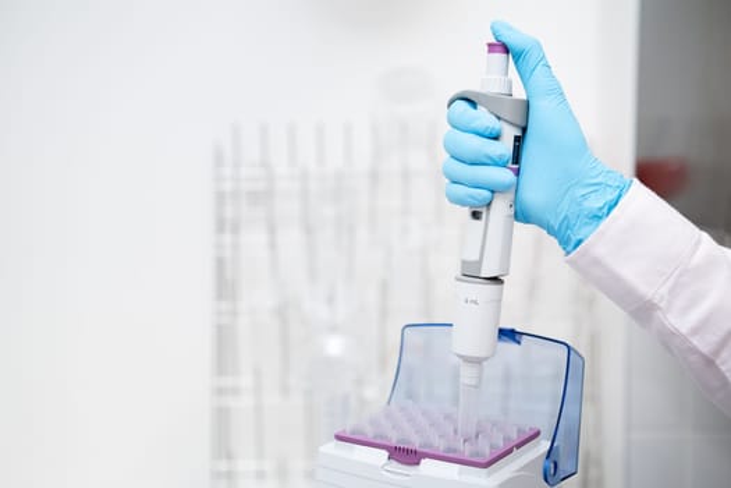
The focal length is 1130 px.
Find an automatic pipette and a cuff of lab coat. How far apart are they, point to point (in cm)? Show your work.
Automatic pipette: at (486, 243), depth ≈ 79.4 cm
Cuff of lab coat: at (635, 247), depth ≈ 79.0 cm
Difference across the image ≈ 10.4 cm
Depth difference = 79.4 - 79.0 = 0.4 cm
Distance = √(difference across the image² + depth difference²) = √(10.4² + 0.4²) = 10.4 cm
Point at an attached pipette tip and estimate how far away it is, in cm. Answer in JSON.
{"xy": [468, 398], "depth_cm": 79.7}
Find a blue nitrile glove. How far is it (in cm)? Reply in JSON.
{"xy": [543, 159], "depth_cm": 85.2}
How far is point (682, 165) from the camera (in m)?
1.04
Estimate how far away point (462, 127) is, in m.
0.82
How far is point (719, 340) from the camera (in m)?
0.79
